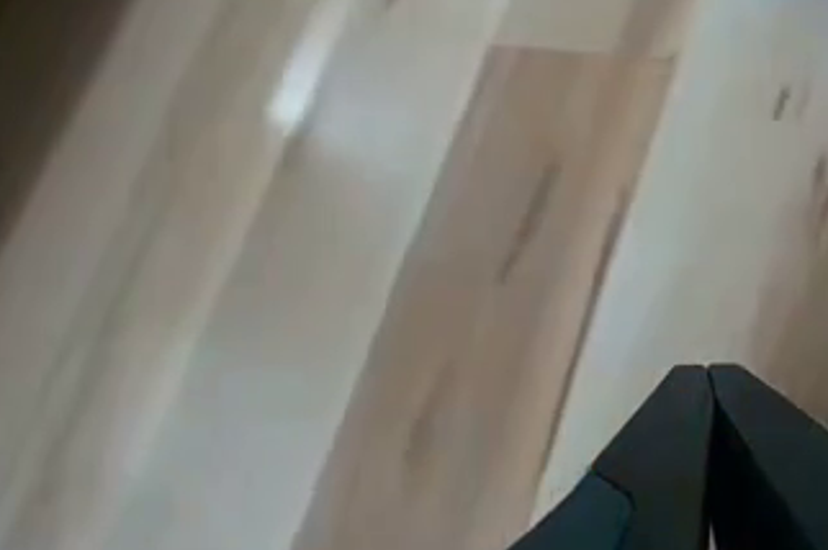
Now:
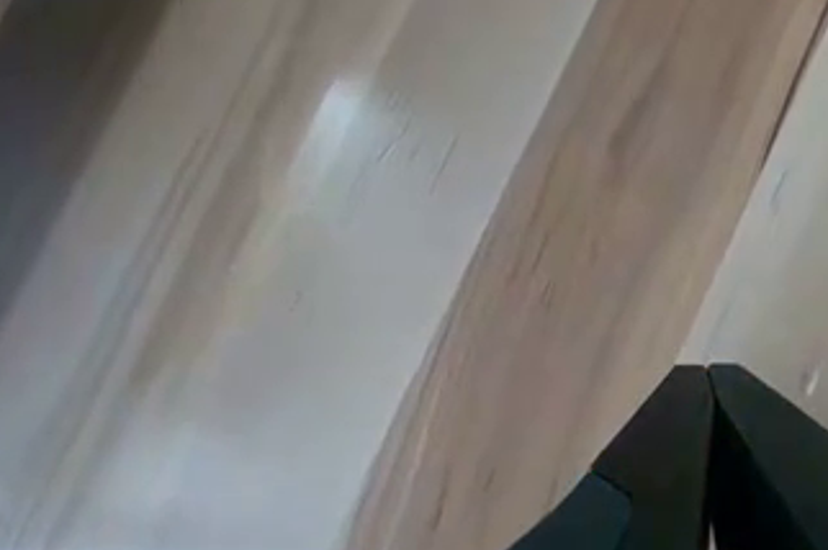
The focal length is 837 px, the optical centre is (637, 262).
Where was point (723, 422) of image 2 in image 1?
on the gripper
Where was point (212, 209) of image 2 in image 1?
[15, 539]
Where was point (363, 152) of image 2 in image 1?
[170, 470]
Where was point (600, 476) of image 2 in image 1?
on the gripper
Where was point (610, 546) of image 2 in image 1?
on the gripper
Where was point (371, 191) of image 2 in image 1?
[179, 512]
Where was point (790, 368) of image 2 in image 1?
out of view
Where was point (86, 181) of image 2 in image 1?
out of view
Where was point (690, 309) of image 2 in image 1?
out of view
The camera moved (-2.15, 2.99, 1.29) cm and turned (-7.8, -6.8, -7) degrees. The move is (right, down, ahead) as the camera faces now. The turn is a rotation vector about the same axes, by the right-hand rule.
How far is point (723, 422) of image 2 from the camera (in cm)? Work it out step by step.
In image 1: it moves with the camera, so can't triangulate
Depth ~ 8.8 cm
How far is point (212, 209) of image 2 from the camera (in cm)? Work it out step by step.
In image 1: (15, 539)
Lens distortion: too large to triangulate
Depth ~ 18.1 cm
